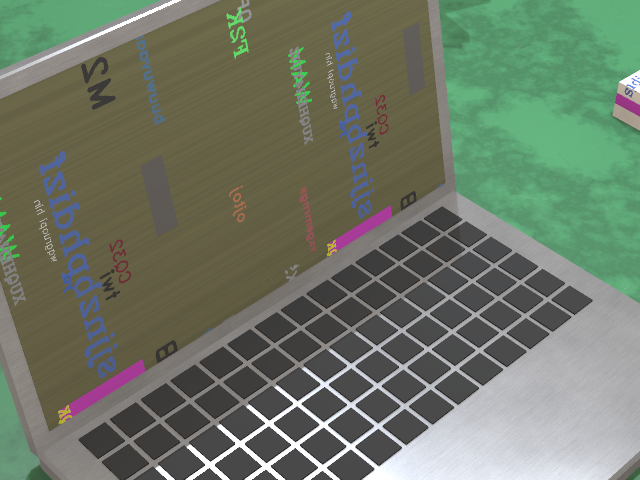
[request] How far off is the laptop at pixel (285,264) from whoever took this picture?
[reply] 68.2cm
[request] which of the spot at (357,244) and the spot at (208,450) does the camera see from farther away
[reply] the spot at (357,244)
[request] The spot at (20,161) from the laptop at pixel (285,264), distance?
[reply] 18.1cm
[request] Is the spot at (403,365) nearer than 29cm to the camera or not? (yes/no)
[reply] no
